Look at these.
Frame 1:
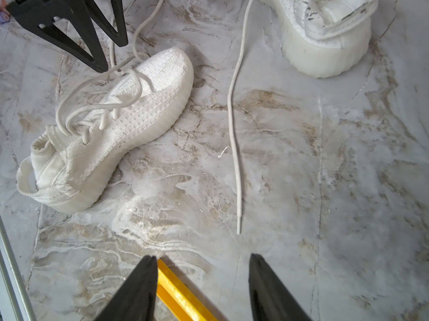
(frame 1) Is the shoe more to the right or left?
left
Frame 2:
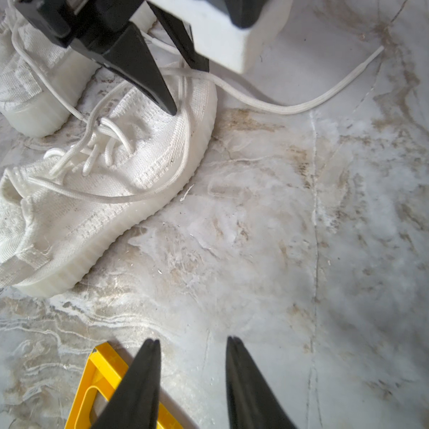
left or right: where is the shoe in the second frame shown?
left
